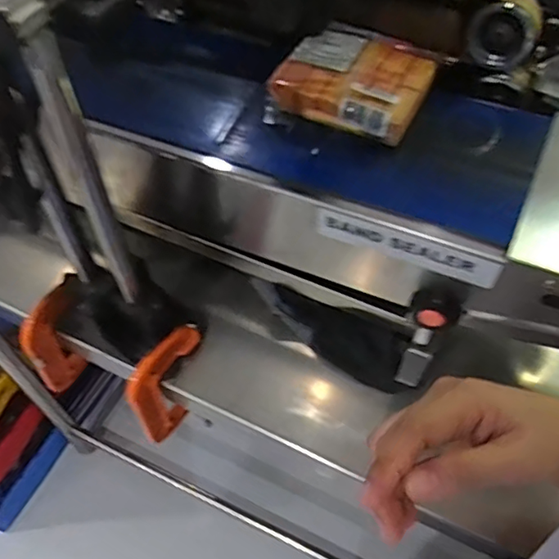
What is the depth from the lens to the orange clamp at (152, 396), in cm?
51.8
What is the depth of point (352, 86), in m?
0.397
